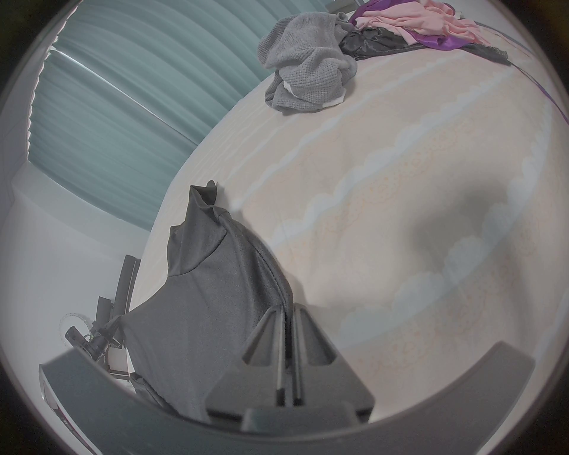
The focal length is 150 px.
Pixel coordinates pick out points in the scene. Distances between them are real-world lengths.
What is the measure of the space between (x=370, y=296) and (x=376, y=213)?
0.044 m

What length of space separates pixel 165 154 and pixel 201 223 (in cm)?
170.1

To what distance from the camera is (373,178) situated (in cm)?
8.6

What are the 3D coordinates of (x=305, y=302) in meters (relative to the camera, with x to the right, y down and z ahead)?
(0.012, 0.043, 0.082)

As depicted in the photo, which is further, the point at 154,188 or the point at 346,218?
the point at 154,188

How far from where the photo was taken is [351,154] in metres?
0.103

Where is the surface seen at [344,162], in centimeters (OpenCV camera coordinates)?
(4.4, -4.8, 10.4)

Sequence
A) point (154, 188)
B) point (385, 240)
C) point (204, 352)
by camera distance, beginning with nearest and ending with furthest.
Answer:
point (385, 240) < point (204, 352) < point (154, 188)

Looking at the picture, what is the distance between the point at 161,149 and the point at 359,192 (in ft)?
5.971

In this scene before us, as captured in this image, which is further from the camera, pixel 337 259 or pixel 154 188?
pixel 154 188

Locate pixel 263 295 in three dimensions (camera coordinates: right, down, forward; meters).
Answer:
(-0.014, 0.044, 0.092)

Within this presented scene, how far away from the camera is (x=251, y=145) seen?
0.744ft

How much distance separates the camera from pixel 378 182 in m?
0.083

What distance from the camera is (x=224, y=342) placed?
0.304 feet

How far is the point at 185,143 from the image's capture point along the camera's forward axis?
3.913 ft

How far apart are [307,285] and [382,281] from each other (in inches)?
1.63

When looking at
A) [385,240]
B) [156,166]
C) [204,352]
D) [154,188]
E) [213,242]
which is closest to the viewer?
[385,240]

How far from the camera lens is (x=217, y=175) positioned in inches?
10.70

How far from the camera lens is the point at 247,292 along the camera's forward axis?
97 mm

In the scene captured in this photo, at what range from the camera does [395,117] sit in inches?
3.50

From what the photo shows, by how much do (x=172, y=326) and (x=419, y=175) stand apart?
10.66 inches

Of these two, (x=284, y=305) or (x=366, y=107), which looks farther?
(x=366, y=107)

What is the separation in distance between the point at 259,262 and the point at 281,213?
43mm
